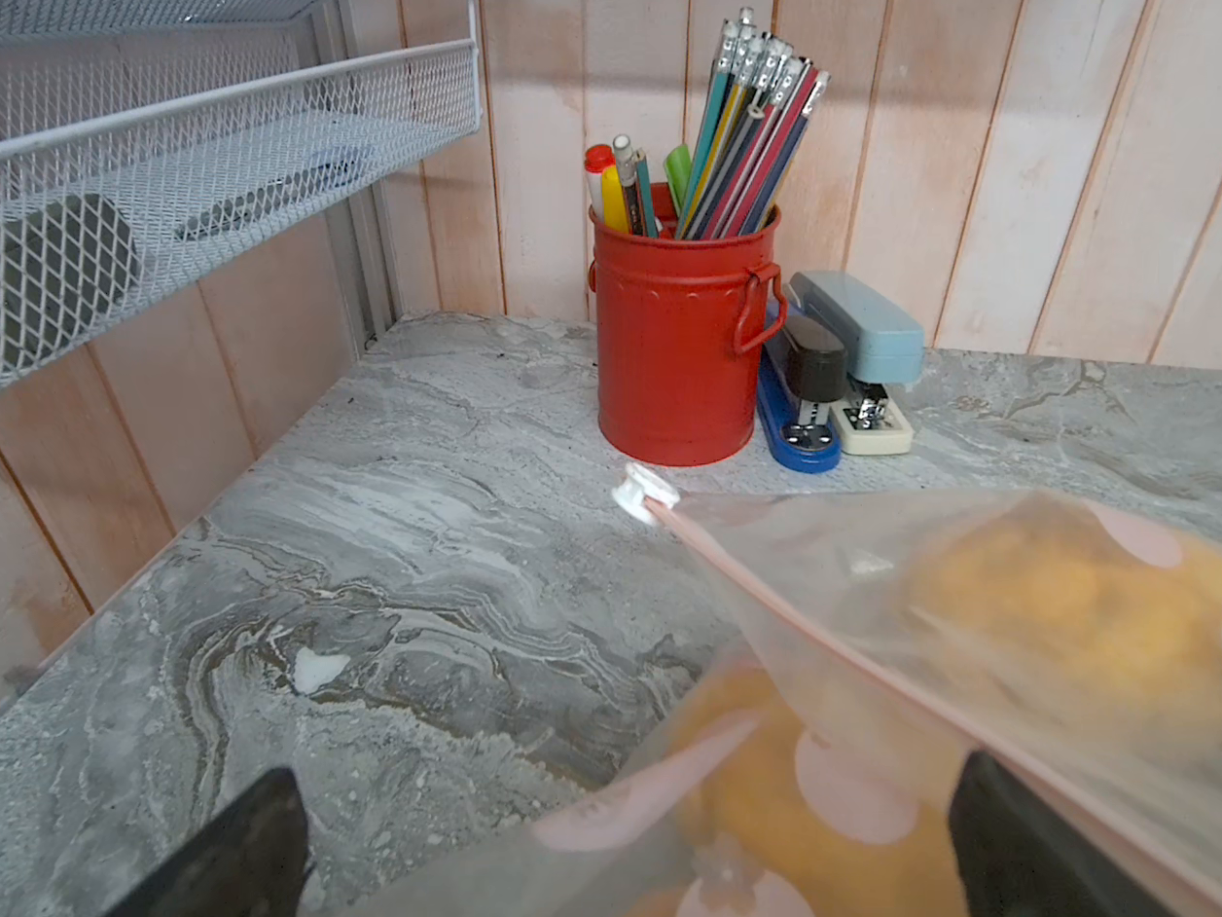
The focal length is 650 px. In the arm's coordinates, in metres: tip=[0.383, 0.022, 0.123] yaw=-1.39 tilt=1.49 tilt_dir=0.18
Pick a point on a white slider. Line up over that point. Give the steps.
White slider: at (636, 493)
Going straight down, the gripper lands: below the image
Gap right in the image ≈ 0.005 m
Gap up in the image ≈ 0.204 m
Image right, in the arm's axes = (cos(yaw), sin(yaw)) = (cos(-1.39), sin(-1.39)) = (0.180, -0.984)
Image up, in the arm's axes = (-sin(yaw), cos(yaw)) = (0.984, 0.180)
Move = gap right * image right + gap up * image up = 0.005 * (0.180, -0.984) + 0.204 * (0.984, 0.180) = (0.202, 0.032) m
Goal = tip + move = (0.383, 0.022) + (0.202, 0.032) = (0.585, 0.054) m
Length of the move = sqrt(0.202^2 + 0.032^2) = 0.205 m
Lined up before the move (within 0.02 m)? 0.205 >= 0.02, so no
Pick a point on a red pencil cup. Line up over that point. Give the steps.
Red pencil cup: at (674, 351)
Going straight down, the gripper lands: below the image
Gap right in the image ≈ 0.023 m
Gap up in the image ≈ 0.226 m
Image right, in the arm's axes = (cos(yaw), sin(yaw)) = (cos(-1.39), sin(-1.39)) = (0.180, -0.984)
Image up, in the arm's axes = (-sin(yaw), cos(yaw)) = (0.984, 0.180)
Move = gap right * image right + gap up * image up = 0.023 * (0.180, -0.984) + 0.226 * (0.984, 0.180) = (0.227, 0.018) m
Goal = tip + move = (0.383, 0.022) + (0.227, 0.018) = (0.610, 0.040) m
Length of the move = sqrt(0.227^2 + 0.018^2) = 0.228 m
Lined up before the move (within 0.02 m)? 0.228 >= 0.02, so no
